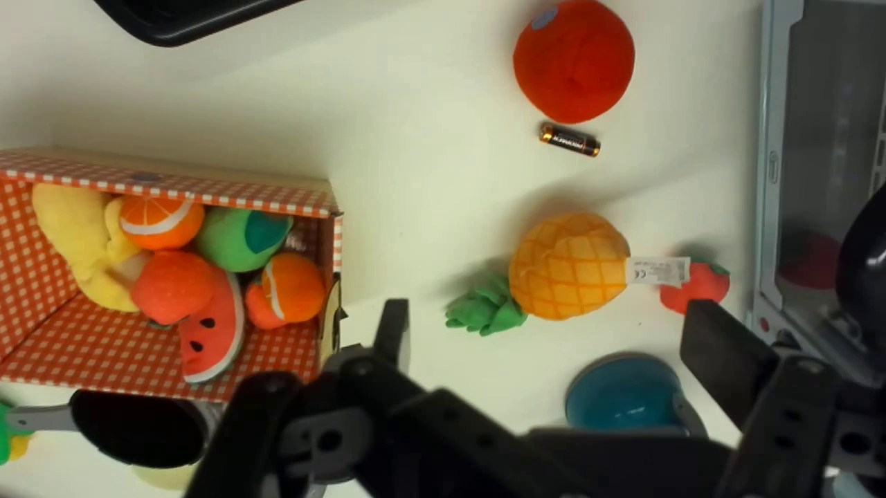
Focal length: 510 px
Is it true that the round coral-red toy located at x=172, y=280 is anywhere but the left half of the image?
No
If the pineapple were in the middle of the frame, which direction, left or right, would the camera turn to put the round coral-red toy located at x=172, y=280 there instead?
Left
Scanning this photo from bottom to top, which do you reach first, the round red toy located at x=574, y=66 or the watermelon wedge?
The watermelon wedge
Would swinging the camera right bring the watermelon wedge closer to the middle of the image?
No
If a robot told to pick up whichever of the green toy located at x=228, y=236 or the pineapple is on the right grabbed the wrong one, which did it grab?
The green toy
